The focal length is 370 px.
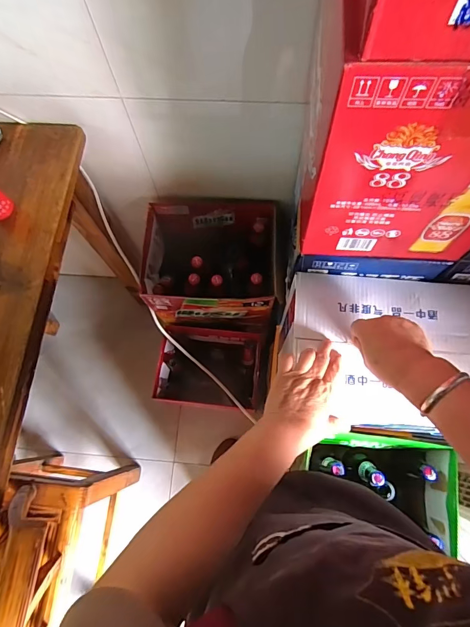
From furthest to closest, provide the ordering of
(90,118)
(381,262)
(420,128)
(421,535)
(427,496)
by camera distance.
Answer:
(427,496) → (90,118) → (421,535) → (381,262) → (420,128)

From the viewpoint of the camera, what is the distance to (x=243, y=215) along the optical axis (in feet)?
2.822

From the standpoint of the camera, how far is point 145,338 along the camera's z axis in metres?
1.328

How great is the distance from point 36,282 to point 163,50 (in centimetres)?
40.6

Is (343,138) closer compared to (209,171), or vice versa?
(343,138)

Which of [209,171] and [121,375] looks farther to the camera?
[121,375]

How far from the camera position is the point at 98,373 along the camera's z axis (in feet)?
4.133

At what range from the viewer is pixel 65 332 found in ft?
4.213

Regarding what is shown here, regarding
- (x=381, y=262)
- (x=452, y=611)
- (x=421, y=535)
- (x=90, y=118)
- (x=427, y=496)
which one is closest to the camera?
(x=452, y=611)

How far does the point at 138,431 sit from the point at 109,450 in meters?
0.104

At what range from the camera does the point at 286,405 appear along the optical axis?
0.446 m

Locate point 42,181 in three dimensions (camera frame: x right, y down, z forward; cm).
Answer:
(-32.7, -22.4, 62.6)

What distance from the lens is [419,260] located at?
50.6 centimetres

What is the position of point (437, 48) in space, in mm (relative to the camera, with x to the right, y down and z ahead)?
(130, -170, 237)

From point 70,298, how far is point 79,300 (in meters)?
0.030

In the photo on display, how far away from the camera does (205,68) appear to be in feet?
1.958

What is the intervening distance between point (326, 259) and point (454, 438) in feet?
0.889

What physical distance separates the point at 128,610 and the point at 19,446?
1.121 m

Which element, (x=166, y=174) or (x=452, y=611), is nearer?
(x=452, y=611)

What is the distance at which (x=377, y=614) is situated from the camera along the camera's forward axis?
7.76 inches

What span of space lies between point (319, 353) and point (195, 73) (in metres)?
0.491

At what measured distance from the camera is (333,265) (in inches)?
20.92

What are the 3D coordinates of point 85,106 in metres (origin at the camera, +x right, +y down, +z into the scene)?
(-0.262, -0.362, 0.645)
